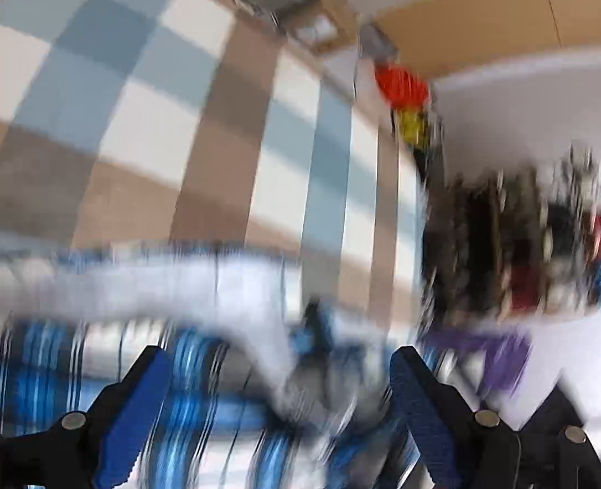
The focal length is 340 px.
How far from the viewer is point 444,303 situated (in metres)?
1.283

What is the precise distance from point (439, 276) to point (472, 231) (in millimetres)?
249

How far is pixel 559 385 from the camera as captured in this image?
0.609 feet

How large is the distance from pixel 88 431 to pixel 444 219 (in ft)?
4.898

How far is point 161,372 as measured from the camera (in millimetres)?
99

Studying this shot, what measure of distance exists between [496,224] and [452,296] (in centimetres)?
34.7

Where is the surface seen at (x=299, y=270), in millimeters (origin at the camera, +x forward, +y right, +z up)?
(267, -1, -20)

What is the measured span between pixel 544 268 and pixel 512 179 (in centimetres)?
40.0

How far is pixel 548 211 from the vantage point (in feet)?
3.494

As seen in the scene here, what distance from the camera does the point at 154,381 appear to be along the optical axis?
0.092 meters

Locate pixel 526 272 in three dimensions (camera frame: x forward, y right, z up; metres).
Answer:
(1.120, 0.885, -0.091)

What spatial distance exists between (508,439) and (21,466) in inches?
4.47

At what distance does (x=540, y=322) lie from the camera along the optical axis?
1.149 meters

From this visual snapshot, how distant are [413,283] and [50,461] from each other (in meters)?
0.430

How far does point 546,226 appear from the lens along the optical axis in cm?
106.5

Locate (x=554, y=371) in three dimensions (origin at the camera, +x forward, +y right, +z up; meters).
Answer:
(1.052, 1.067, -0.495)

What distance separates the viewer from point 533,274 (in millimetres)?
1101

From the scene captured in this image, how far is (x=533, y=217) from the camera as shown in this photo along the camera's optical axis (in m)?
1.146
